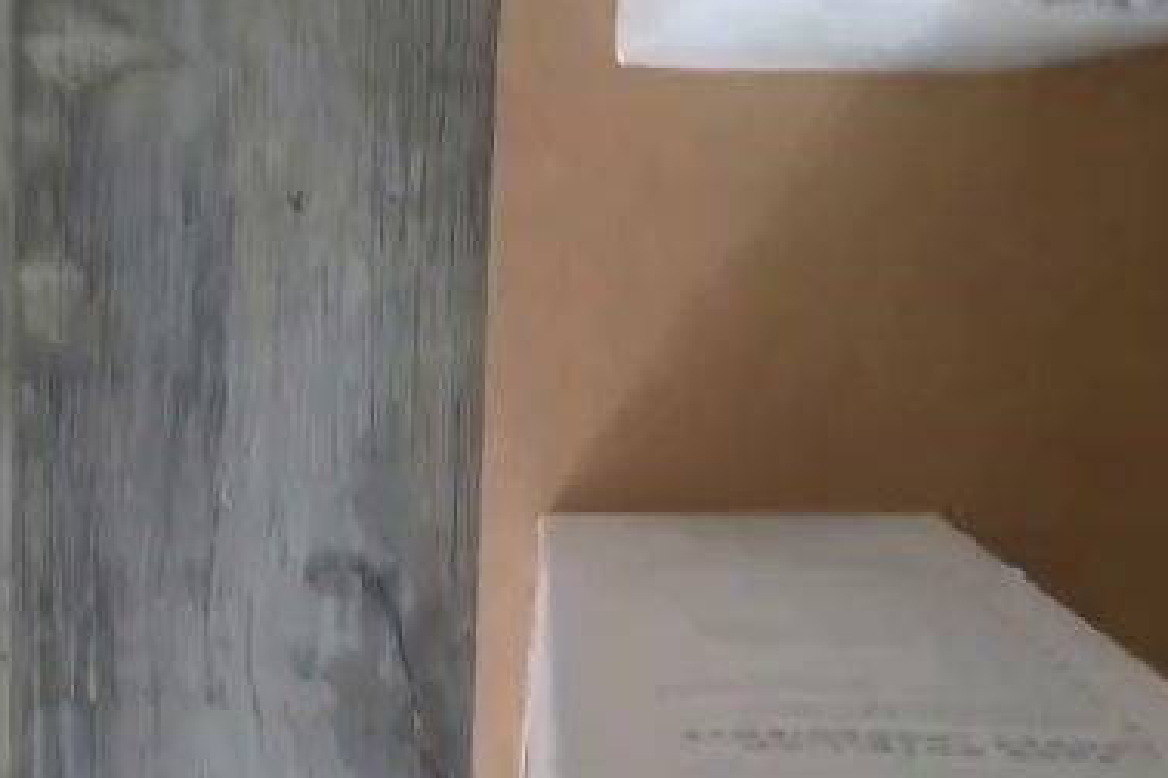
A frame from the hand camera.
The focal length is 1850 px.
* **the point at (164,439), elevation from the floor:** 0.0 cm
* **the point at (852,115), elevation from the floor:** 7.3 cm
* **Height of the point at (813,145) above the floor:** 7.3 cm
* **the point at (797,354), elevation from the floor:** 7.3 cm
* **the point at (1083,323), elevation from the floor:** 7.6 cm
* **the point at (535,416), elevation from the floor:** 7.0 cm
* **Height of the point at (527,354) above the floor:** 7.0 cm
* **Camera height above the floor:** 36.9 cm
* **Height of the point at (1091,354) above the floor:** 7.7 cm
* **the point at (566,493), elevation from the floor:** 7.0 cm
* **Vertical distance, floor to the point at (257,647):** 0.0 cm
